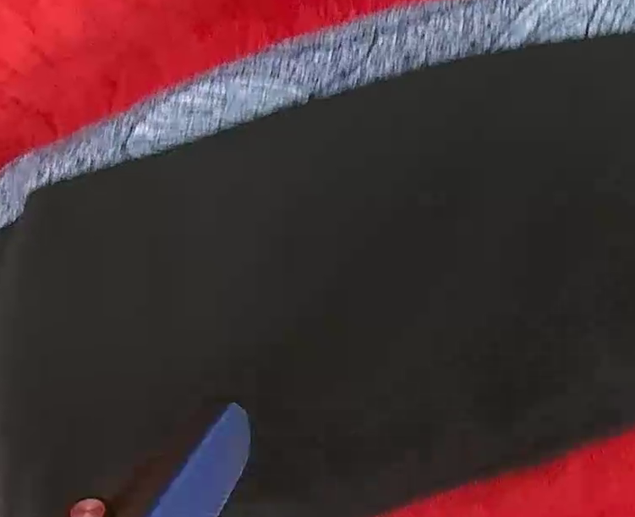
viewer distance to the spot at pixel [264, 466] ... 16.6 cm.
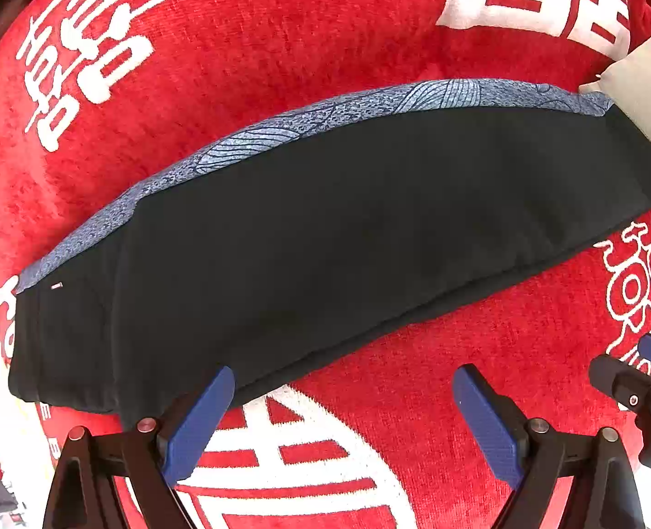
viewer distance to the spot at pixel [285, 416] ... 14.9 cm.
